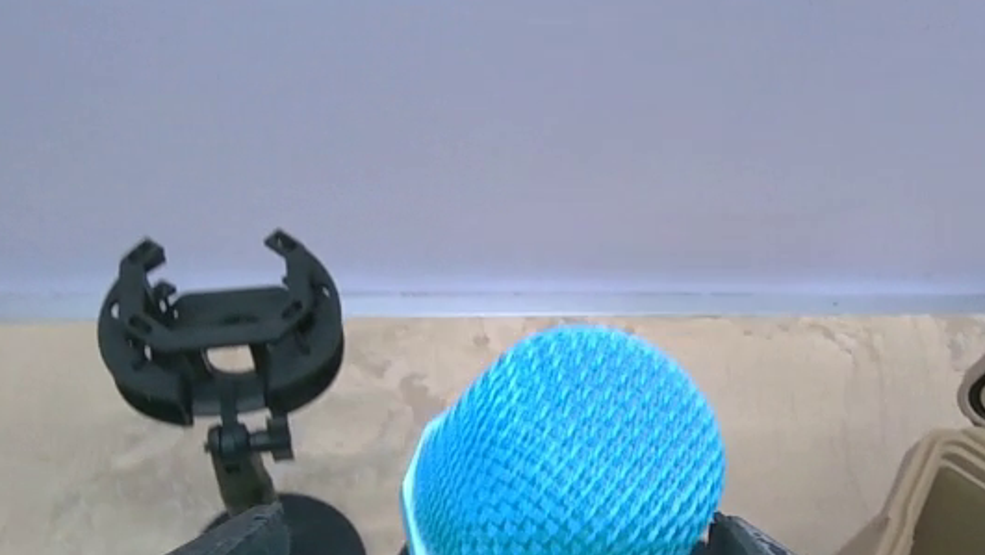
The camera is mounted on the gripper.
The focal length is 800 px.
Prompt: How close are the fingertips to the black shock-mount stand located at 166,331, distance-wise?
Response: 9.8 in

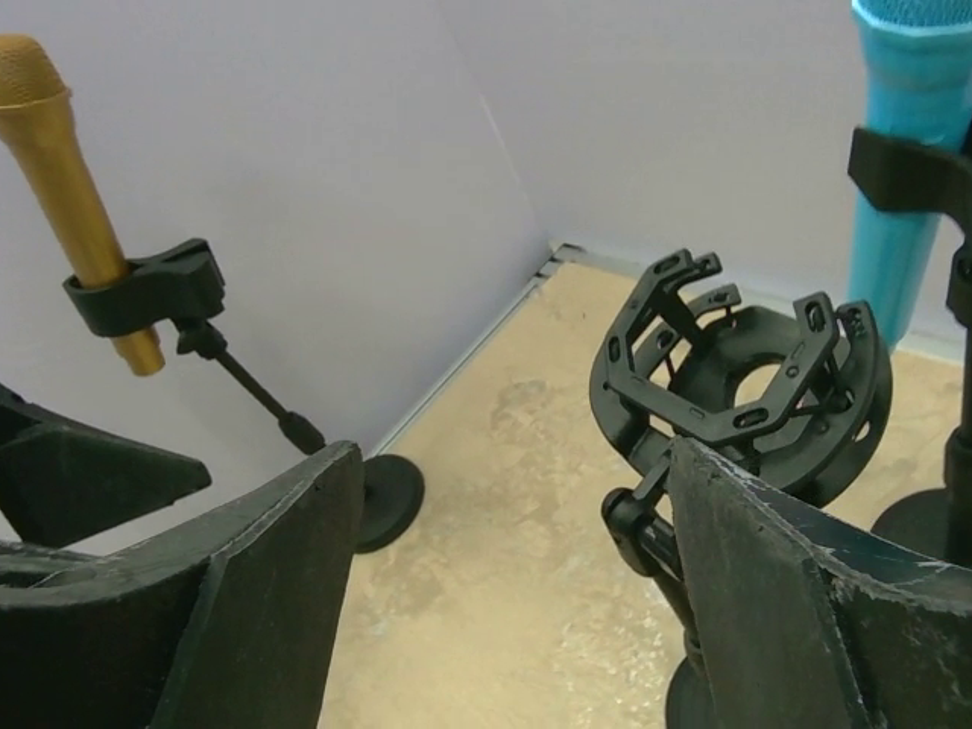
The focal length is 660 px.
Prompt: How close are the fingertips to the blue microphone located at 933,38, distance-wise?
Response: 7.1 in

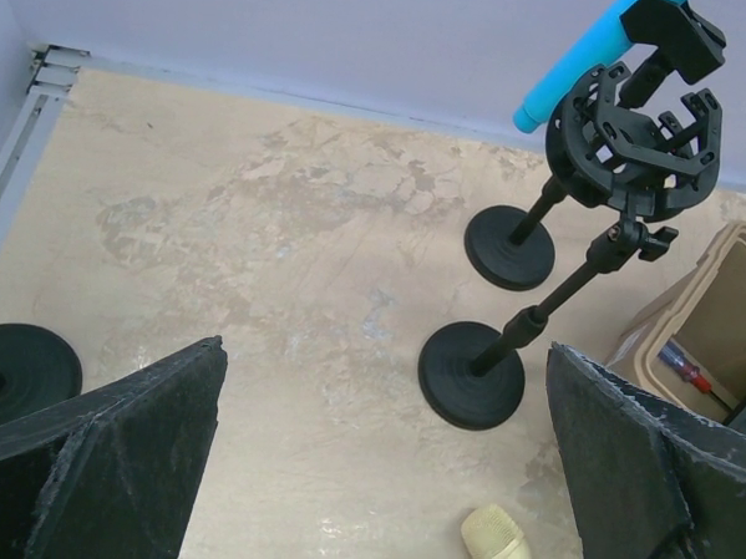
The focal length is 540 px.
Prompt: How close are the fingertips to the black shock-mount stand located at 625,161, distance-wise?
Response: 9.1 in

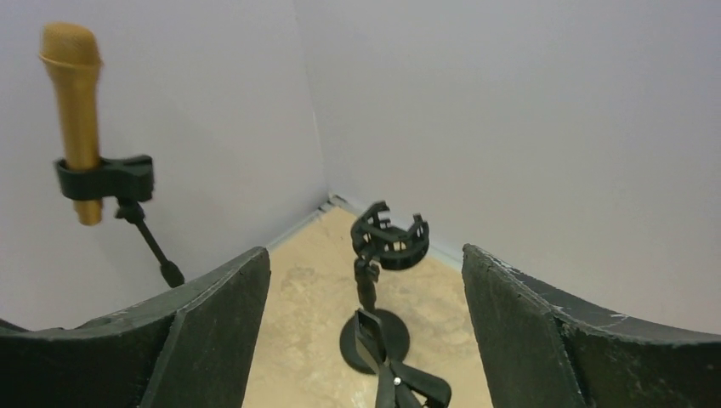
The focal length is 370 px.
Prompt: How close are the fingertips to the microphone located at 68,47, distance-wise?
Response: 15.3 in

